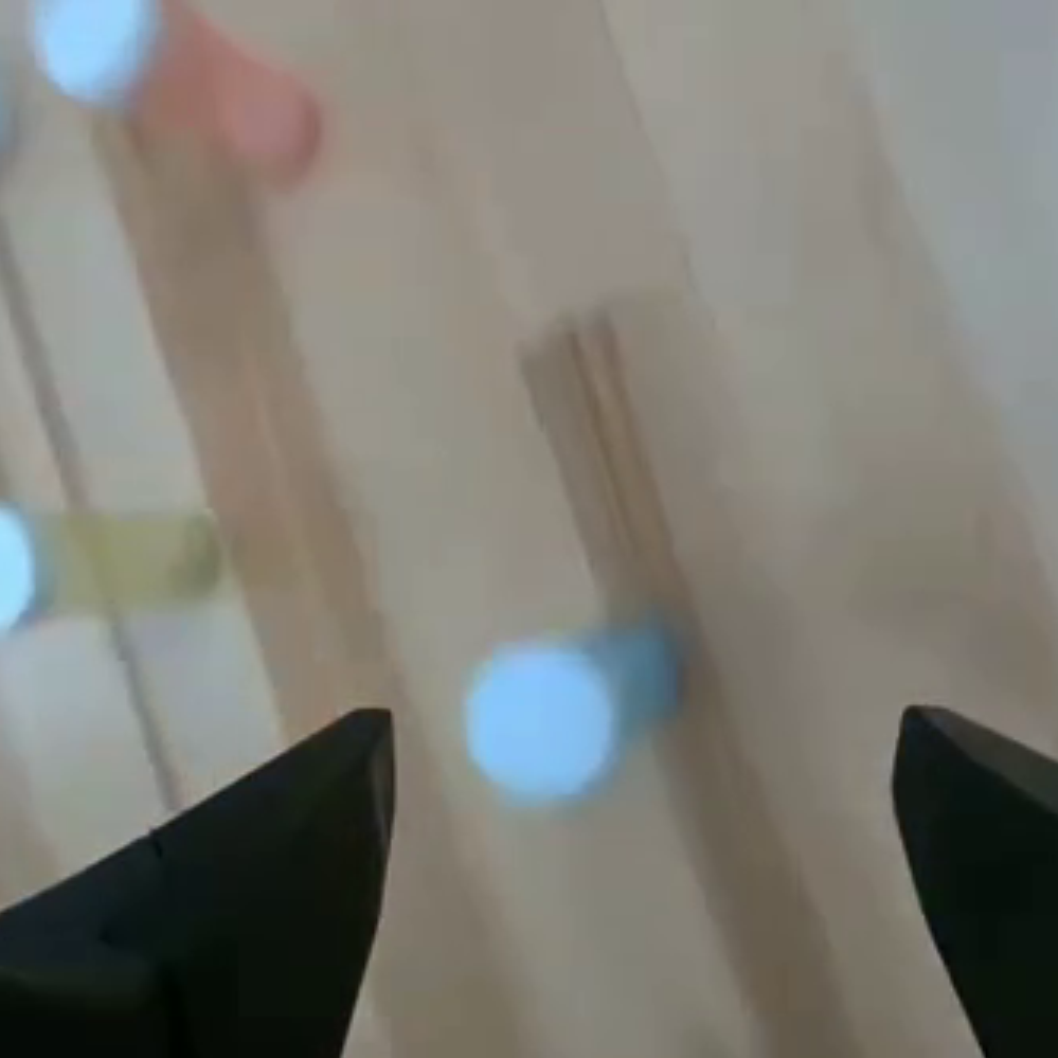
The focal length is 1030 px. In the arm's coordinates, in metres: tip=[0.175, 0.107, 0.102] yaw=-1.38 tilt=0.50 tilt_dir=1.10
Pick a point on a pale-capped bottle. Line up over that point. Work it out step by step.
Pale-capped bottle: pixel (551, 713)
Where the gripper would land: (816, 645)
Offset right in the image ≈ -0.031 m
Offset up in the image ≈ -0.006 m
Image right, in the arm's axes = (cos(yaw), sin(yaw)) = (cos(-1.38), sin(-1.38)) = (0.190, -0.982)
Image up, in the arm's axes = (-sin(yaw), cos(yaw)) = (0.982, 0.190)
Move = offset right × image right + offset up × image up = -0.031 × (0.190, -0.982) + (-0.006) × (0.982, 0.190) = (-0.012, 0.029) m
Goal = tip + move = (0.175, 0.107) + (-0.012, 0.029) = (0.163, 0.136) m
Distance to move = √((-0.012)² + 0.029²) = 0.031 m
Lined up already (within 0.02 m)? 0.031 ≥ 0.02, so no
